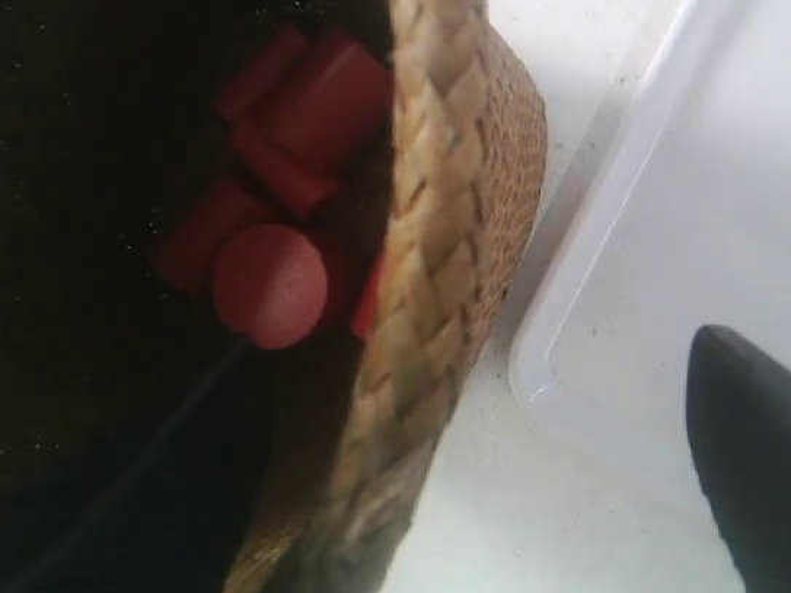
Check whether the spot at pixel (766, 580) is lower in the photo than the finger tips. Yes.
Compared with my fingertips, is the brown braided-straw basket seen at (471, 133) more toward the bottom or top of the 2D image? The brown braided-straw basket seen at (471, 133) is closer to the top edge than the fingertips.
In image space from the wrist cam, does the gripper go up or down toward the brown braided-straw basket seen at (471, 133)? Up, in the camera frame.
